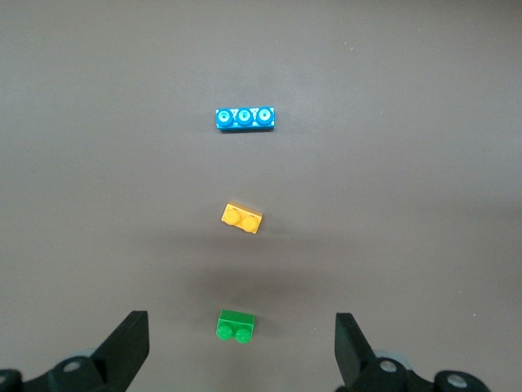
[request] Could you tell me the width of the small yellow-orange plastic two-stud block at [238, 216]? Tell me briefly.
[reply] For the small yellow-orange plastic two-stud block at [238, 216], the width is 37 mm.
